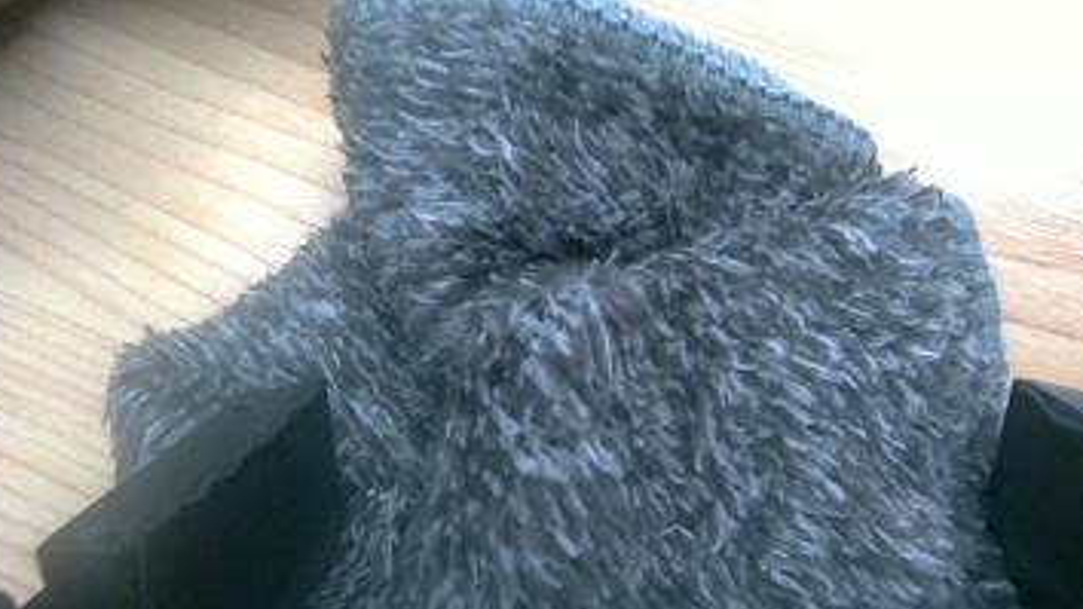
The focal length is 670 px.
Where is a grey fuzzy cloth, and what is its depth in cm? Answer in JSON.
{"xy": [628, 396], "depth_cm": 8.5}
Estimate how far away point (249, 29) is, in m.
0.151
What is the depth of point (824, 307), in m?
0.090
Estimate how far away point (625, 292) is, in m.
0.089
